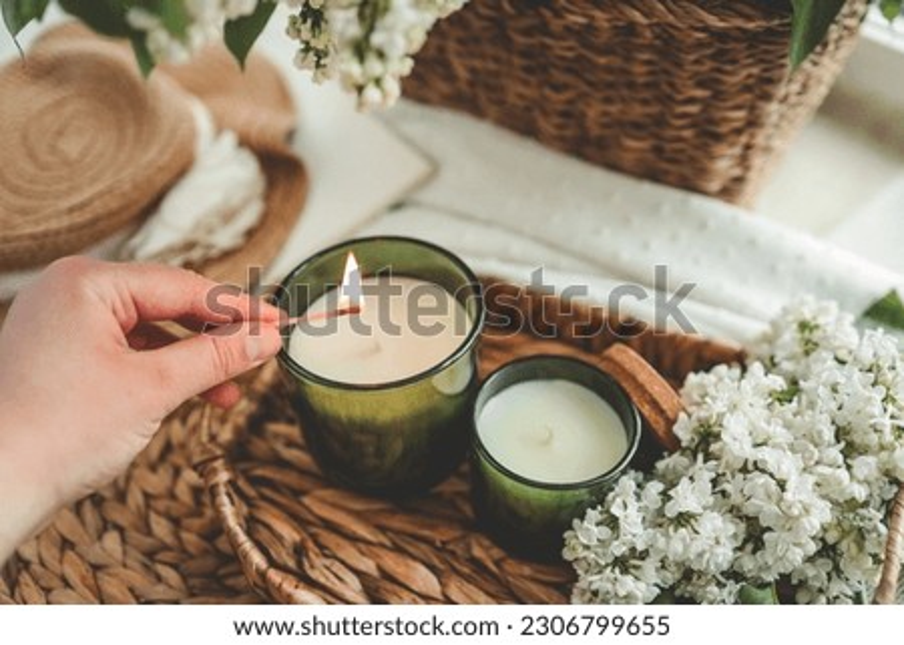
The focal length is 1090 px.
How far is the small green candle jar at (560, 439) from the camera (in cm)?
61.1
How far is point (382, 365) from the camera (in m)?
0.63
